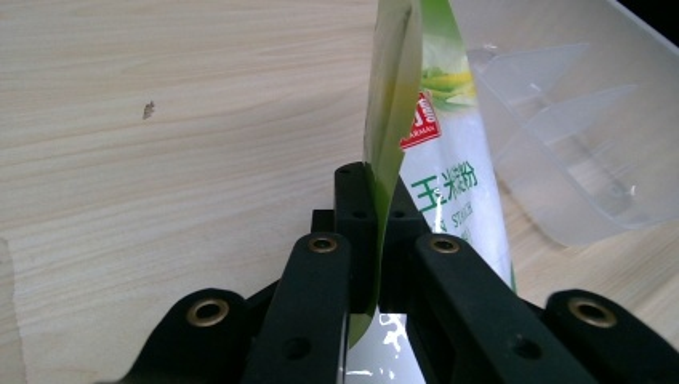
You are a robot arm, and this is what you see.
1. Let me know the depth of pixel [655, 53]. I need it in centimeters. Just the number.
26.9
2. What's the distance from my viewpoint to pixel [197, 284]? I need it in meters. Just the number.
0.177
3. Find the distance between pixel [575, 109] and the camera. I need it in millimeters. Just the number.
272
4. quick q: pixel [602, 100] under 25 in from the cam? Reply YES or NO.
YES.
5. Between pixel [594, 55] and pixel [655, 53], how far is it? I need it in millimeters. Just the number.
43
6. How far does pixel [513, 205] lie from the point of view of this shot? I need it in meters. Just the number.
0.260
